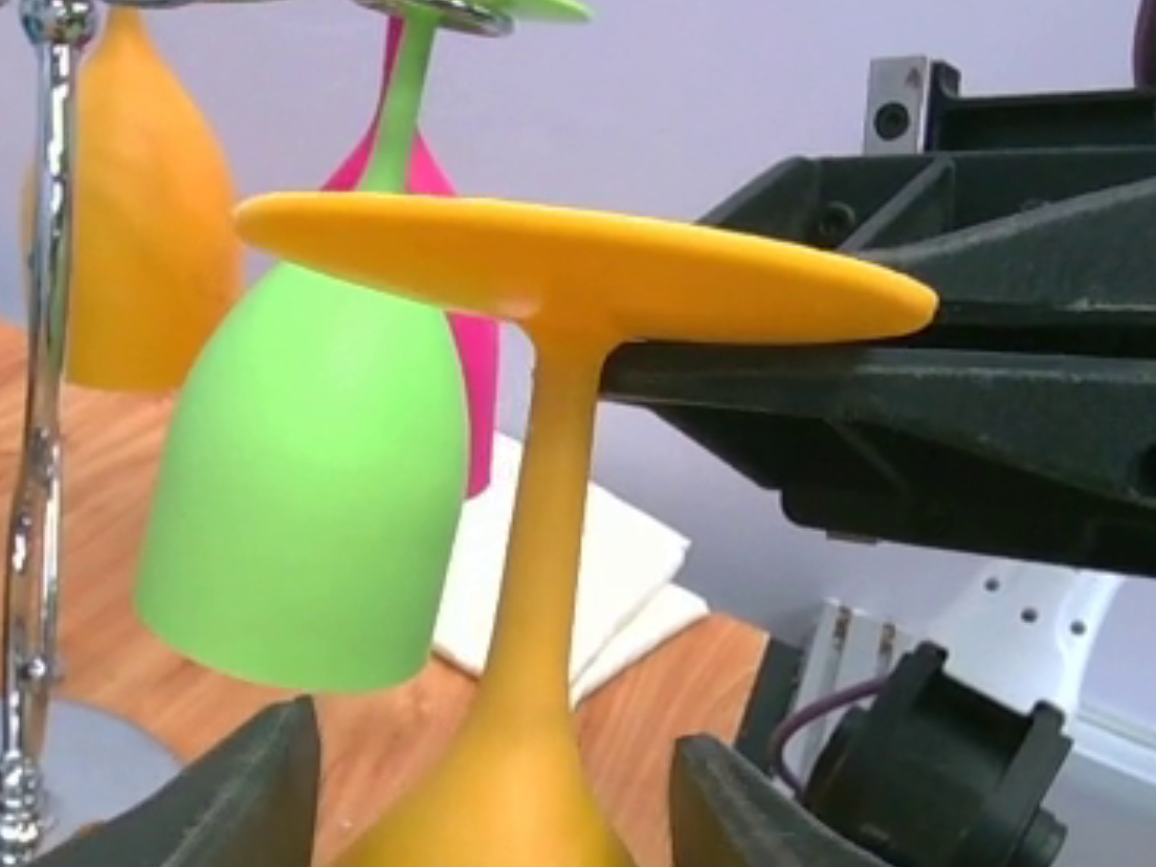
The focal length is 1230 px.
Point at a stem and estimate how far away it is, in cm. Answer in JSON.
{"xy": [526, 683], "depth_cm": 13.6}
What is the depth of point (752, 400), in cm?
14.7
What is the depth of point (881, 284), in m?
0.117
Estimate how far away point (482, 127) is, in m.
0.739
